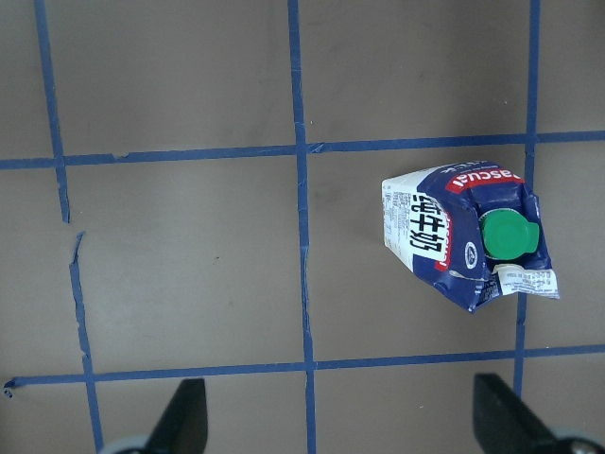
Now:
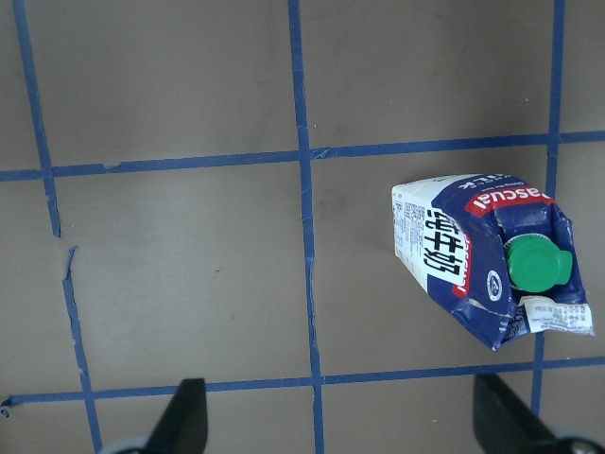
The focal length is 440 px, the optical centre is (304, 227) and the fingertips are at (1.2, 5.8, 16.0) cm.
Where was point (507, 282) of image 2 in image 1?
[481, 250]
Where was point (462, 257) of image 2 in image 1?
[444, 235]
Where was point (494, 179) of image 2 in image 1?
[473, 164]
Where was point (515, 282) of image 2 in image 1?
[489, 251]
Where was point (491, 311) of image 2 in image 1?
[467, 278]
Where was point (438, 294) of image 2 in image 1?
[422, 271]
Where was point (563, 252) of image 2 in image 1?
[531, 223]
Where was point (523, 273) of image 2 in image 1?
[495, 243]
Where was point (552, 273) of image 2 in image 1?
[521, 242]
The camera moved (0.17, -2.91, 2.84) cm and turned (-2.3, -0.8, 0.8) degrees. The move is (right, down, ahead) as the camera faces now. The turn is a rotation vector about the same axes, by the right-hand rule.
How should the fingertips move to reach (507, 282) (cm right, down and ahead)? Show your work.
Match in image 1: (481, 250)
Lens distortion: small
With the camera's turn undone = (481, 250) rotated by (2.3, 0.8, -0.8) degrees = (488, 230)
Shift in y = 230 - 282 = -52 px
Pixels from centre = 230 - 227 = 3 px
Depth = (focal length * move down - pixels from centre * move ahead) / shift = (440 * (-2.91) - 3 * 2.84) / (-52) = (-1280.4 - 8.52) / (-52) = -1288.92 / (-52) = 24.8 cm
Right of the camera = (x - centre x) * depth / focal length = (507 - 304) * 24.8 / 440 = 11.4 cm
Down from the camera = (y - centre y) * depth / focal length = (282 - 227) * 24.8 / 440 = 3.1 cm
Offset = (right, down, depth) - fingertips = (11.4, 3.1, 24.8) - (1.2, 5.8, 16.0) = (10.2, -2.7, 8.8) cm
Is that point where the fingertips would close? no
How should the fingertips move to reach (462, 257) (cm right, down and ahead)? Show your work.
Match in image 1: (444, 235)
Lens distortion: small
With the camera's turn undone = (444, 235) rotated by (2.3, 0.8, -0.8) degrees = (451, 215)
Shift in y = 215 - 257 = -42 px
Pixels from centre = 215 - 227 = -12 px
Depth = (focal length * move down - pixels from centre * move ahead) / shift = (440 * (-2.91) - (-12) * 2.84) / (-42) = (-1280.4 - (-34.08)) / (-42) = -1246.32 / (-42) = 29.7 cm
Right of the camera = (x - centre x) * depth / focal length = (462 - 304) * 29.7 / 440 = 10.7 cm
Down from the camera = (y - centre y) * depth / focal length = (257 - 227) * 29.7 / 440 = 2.0 cm
Offset = (right, down, depth) - fingertips = (10.7, 2.0, 29.7) - (1.2, 5.8, 16.0) = (9.5, -3.8, 13.7) cm
Is that point where the fingertips would close? no
